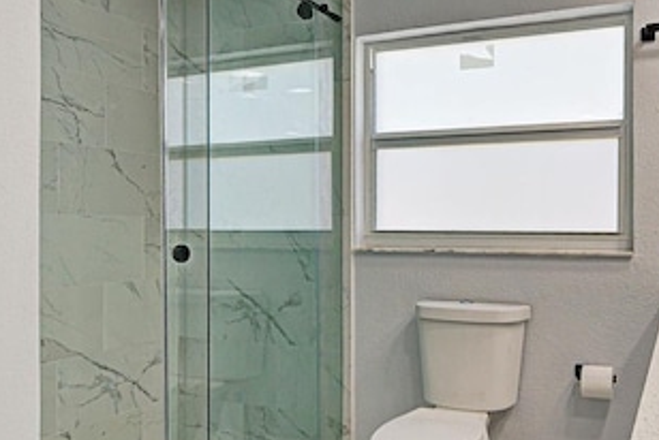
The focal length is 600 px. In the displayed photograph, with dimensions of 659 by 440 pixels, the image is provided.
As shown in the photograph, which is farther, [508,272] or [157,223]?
[157,223]

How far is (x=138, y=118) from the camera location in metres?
2.86

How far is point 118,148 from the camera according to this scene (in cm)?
279

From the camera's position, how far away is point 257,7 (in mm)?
2279

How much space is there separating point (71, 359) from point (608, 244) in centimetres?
213

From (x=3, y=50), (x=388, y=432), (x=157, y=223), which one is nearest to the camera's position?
(x=3, y=50)

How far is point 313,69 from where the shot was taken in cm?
251

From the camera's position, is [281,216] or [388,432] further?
[281,216]

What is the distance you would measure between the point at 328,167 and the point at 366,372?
2.89ft

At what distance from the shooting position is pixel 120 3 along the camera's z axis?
110 inches

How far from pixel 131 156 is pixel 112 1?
645 millimetres

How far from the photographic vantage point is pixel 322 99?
2.55 metres

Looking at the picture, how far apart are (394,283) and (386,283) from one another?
4 cm

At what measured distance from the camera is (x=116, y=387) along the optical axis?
276 cm

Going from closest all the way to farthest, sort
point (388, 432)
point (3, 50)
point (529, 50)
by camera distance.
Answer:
point (3, 50), point (388, 432), point (529, 50)

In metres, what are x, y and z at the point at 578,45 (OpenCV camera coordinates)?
(0.96, -0.67, 2.18)

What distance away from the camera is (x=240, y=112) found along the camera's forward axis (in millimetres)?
2204

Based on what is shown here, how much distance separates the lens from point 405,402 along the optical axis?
2.45 m

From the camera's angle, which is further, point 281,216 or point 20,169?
point 281,216

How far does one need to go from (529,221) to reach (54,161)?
1.85 m

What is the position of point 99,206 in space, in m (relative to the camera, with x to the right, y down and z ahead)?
(-0.90, -0.05, 2.73)

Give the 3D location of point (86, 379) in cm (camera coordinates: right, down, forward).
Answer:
(-93, 64, 266)

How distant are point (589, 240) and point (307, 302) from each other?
114 cm
